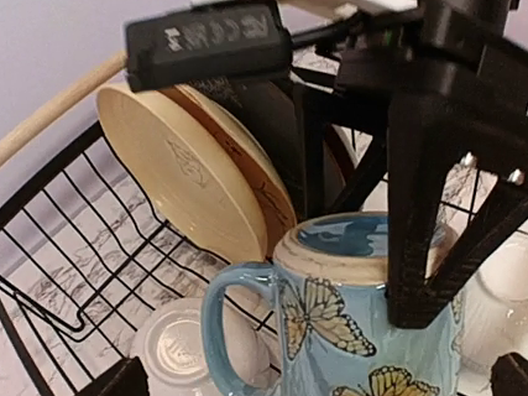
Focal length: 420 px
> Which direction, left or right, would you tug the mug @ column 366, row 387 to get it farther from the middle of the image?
right
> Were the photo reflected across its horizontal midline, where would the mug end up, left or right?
right
